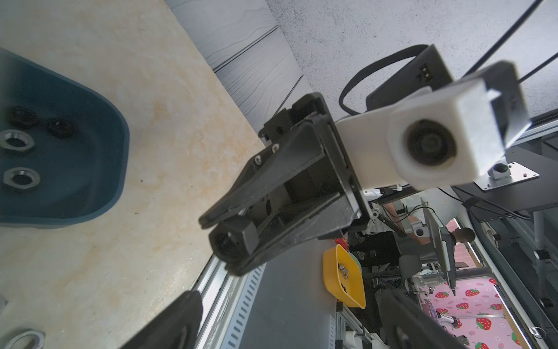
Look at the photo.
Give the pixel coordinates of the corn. I can't tell, because I don't see any corn.
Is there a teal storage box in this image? yep
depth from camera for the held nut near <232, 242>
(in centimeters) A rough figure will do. about 9 centimetres
